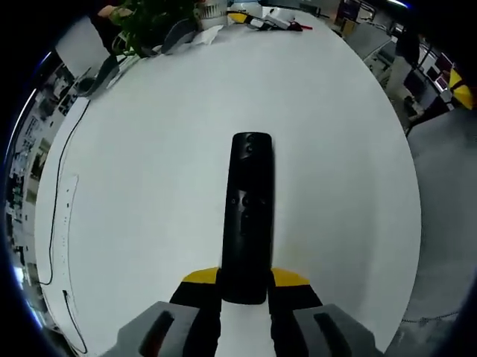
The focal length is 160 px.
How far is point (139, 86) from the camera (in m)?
0.206
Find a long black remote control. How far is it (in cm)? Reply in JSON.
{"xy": [244, 273], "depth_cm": 9.9}
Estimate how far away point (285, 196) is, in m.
0.139
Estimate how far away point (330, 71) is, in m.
0.197
